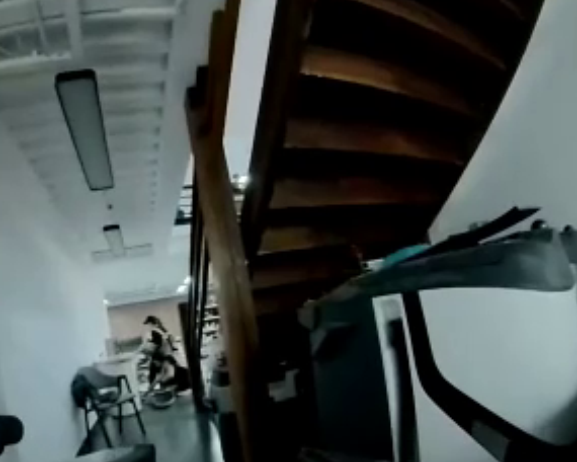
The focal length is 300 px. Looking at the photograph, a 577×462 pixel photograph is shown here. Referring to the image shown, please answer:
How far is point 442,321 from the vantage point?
566mm

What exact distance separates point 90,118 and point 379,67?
1.483 metres

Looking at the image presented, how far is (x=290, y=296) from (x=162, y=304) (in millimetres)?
3498

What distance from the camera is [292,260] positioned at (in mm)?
1775

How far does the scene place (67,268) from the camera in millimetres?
2739

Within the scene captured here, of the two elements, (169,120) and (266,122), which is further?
(169,120)

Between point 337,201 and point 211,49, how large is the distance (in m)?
0.937

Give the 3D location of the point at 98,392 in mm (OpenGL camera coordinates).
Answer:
(-1779, -1490, -2241)

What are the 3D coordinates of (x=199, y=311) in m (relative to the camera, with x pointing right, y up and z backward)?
(-0.752, -0.675, -2.462)

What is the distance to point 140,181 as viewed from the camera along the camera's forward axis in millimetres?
2920

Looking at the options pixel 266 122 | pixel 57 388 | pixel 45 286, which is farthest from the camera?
pixel 45 286

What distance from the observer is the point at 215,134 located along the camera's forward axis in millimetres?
1559

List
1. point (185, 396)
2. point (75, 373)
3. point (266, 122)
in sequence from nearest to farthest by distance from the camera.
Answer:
1. point (266, 122)
2. point (75, 373)
3. point (185, 396)

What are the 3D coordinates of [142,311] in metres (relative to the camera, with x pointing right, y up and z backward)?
(-2.339, -1.248, -4.420)

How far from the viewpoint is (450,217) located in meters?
1.902

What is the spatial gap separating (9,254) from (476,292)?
216.2 centimetres

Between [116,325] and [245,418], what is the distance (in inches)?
152.28

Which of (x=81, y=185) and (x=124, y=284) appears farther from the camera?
(x=124, y=284)

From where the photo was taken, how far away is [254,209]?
4.588ft

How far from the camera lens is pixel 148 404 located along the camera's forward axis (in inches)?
134.20

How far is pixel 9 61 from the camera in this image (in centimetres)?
101.6

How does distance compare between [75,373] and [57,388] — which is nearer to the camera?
[57,388]

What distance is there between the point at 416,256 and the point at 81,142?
1926 millimetres
